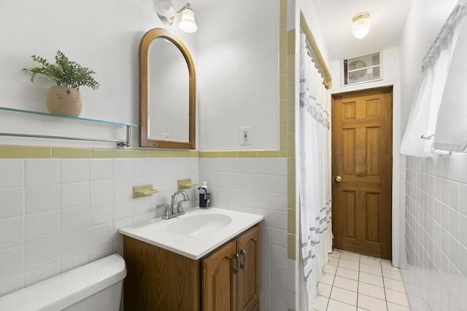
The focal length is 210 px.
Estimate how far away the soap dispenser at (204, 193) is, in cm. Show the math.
Edges: (203, 181), (204, 208)
Actual size ≈ 21.7 cm
Apparent size = √((204 − 203)² + (208 − 181)²) = 27 px
Depth = focal length × actual size / apparent size = 210 × 21.7 / 27 = 168.8 cm
